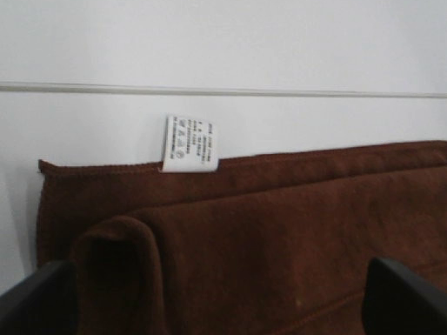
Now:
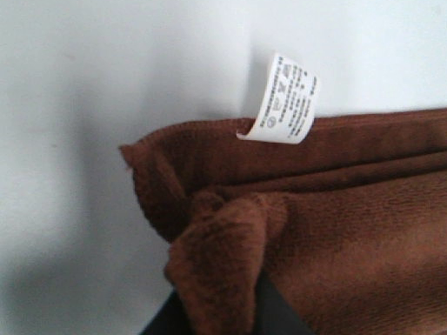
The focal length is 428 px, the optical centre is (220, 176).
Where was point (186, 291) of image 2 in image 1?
on the gripper
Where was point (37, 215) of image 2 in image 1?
out of view
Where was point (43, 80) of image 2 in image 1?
out of view
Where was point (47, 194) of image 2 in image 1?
out of view
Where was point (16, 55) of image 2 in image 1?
out of view
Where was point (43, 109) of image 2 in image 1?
out of view
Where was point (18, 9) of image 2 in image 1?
out of view
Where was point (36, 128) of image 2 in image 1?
out of view
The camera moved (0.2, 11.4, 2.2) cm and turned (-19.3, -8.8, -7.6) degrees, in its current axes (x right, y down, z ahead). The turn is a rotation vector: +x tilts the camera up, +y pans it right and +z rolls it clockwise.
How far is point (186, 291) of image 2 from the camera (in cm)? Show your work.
In image 1: it moves with the camera, so can't triangulate
Depth by eye ≈ 9.5 cm
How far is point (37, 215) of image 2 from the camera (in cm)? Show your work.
In image 1: out of view, so can't triangulate
Depth by eye ≈ 15.6 cm
